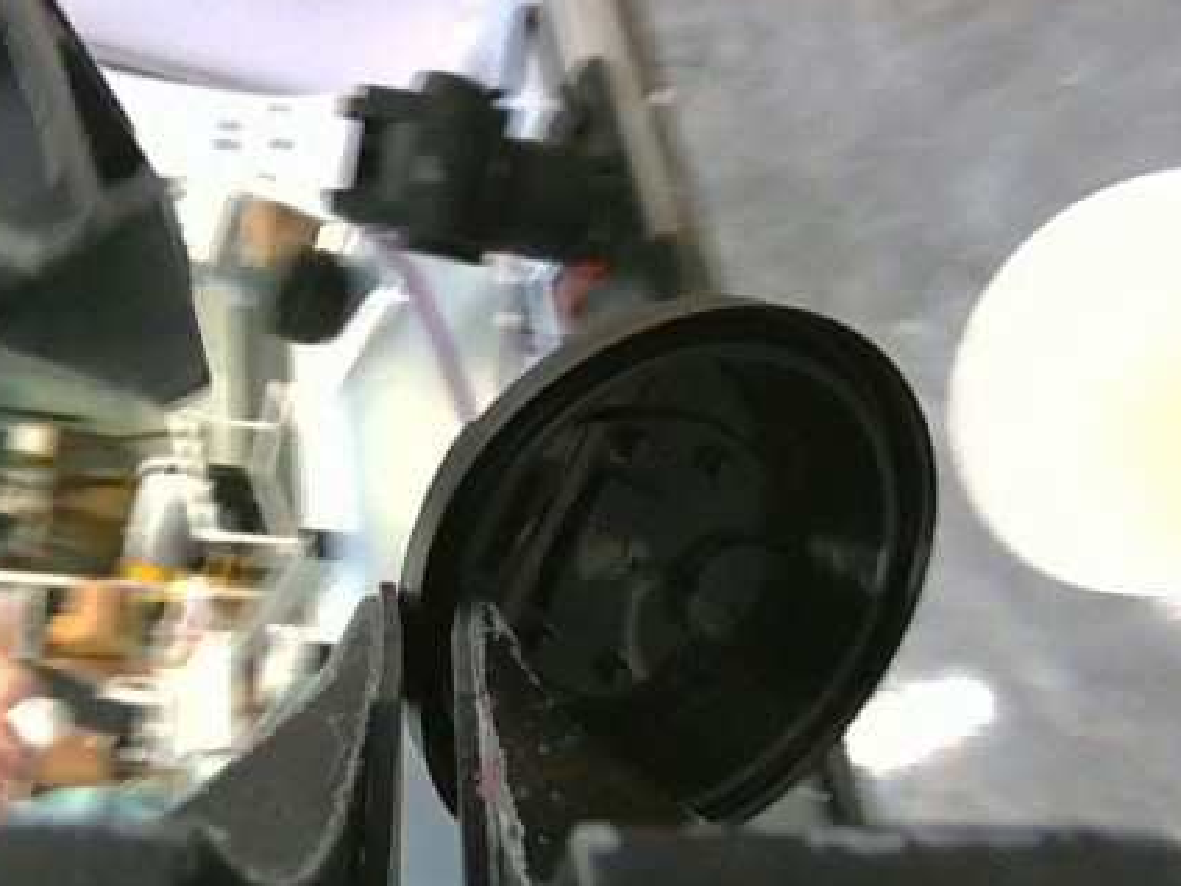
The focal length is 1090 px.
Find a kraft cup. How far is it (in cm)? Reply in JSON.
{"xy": [1151, 358], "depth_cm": 26.0}
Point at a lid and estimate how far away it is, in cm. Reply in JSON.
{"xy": [692, 508], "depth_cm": 16.8}
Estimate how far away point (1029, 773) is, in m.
0.34
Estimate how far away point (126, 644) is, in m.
3.98
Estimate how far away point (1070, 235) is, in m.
0.25
